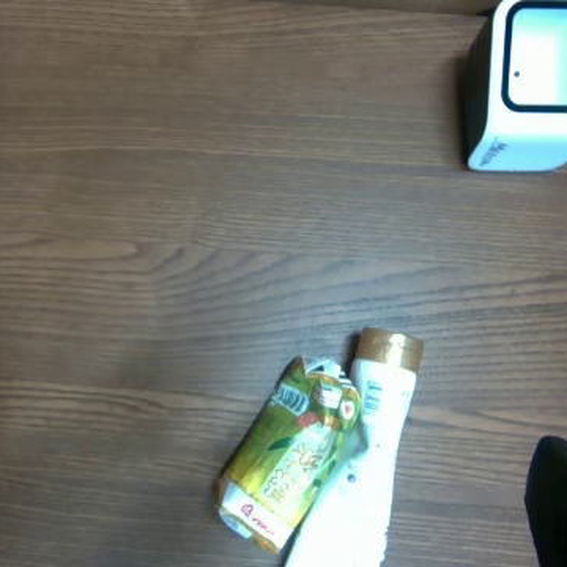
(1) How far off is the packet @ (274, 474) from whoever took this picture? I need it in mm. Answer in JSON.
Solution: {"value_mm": 360}
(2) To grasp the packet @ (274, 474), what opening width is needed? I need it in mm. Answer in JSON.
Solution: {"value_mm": 64}
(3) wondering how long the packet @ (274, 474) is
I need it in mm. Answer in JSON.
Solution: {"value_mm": 137}
